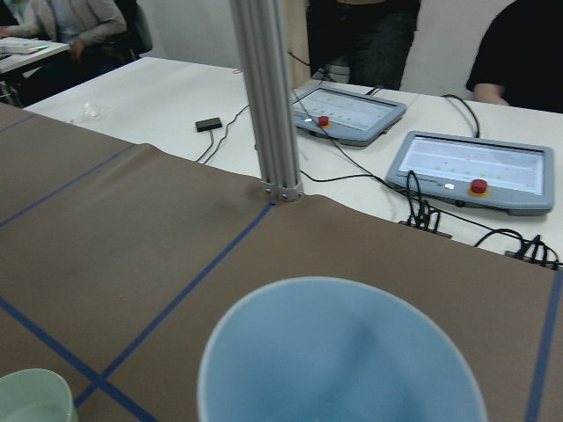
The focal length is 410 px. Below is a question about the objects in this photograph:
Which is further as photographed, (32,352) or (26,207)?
(26,207)

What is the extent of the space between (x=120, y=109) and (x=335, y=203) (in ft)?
3.23

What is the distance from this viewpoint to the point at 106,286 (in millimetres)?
561

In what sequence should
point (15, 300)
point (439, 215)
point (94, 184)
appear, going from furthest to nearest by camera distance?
point (94, 184), point (439, 215), point (15, 300)

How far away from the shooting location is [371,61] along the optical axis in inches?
51.89

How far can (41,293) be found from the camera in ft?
1.85

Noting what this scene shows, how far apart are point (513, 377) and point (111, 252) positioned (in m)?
0.54

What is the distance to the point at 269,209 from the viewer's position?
0.66 metres

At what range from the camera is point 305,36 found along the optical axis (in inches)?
49.18

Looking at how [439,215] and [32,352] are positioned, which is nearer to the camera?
[32,352]

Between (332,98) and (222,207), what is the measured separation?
626mm

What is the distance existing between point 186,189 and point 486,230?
1.747 feet

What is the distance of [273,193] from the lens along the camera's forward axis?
679 millimetres

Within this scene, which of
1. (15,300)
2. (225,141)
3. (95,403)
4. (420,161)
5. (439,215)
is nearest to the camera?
(95,403)

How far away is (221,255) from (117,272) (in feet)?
0.49

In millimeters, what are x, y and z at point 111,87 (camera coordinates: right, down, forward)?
(-639, -458, 1521)

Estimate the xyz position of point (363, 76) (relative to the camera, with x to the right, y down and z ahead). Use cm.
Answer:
(26.5, -42.8, 131.0)

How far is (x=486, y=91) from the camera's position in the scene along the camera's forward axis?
3.970 feet

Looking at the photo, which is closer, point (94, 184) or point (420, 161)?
point (94, 184)

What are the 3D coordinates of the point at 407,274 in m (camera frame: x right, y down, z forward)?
(0.162, 0.084, 0.522)

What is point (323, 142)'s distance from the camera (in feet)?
3.34

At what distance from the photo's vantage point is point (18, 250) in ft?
2.11

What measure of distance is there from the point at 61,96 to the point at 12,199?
88.2 centimetres
